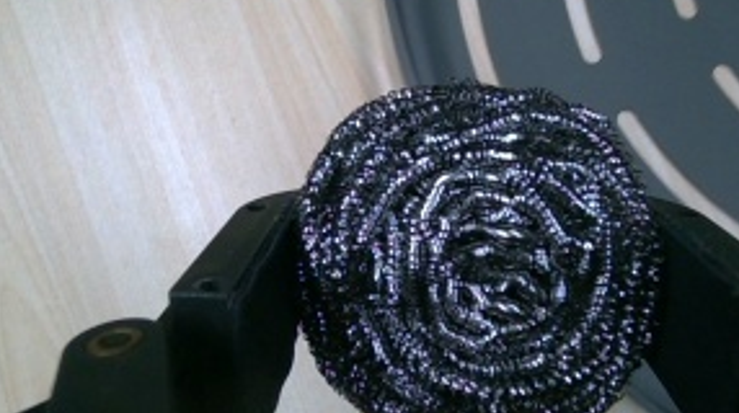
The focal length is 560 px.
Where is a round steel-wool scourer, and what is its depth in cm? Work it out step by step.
Pixel: (481, 246)
Edges: (303, 271), (657, 271)
Span in the image = 657 - 303 = 354 px
Actual span ≈ 5.2 cm
Distance = focal length × actual span / span in the image = 560 × 5.2 / 354 = 8.2 cm
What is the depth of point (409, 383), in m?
0.080
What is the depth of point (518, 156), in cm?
8.0
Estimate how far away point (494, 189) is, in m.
0.079
